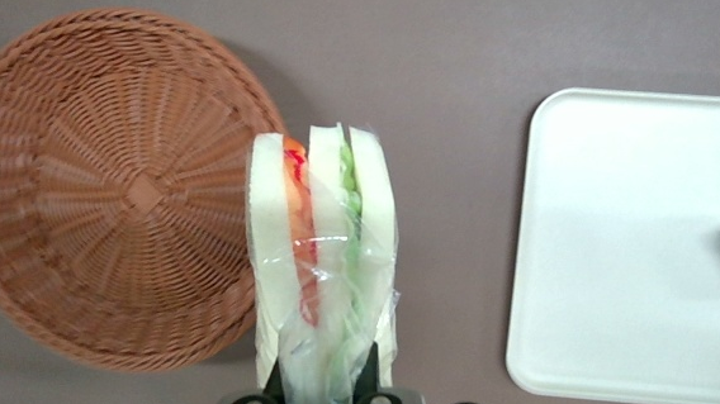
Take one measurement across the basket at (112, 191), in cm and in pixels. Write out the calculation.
Physical size: about 29.0 cm
Opposite edges: (131, 9), (131, 370)
Size in the image = 370 - 9 = 361 px
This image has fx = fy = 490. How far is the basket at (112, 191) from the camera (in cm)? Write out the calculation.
Distance = focal length * physical size / size in the image = 490 * 29.0 / 361 = 39.4 cm
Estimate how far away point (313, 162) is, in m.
0.179
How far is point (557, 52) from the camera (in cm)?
40.5
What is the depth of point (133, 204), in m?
0.434
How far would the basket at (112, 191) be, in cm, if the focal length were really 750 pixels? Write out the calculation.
Distance = focal length * physical size / size in the image = 750 * 29.0 / 361 = 60.2 cm
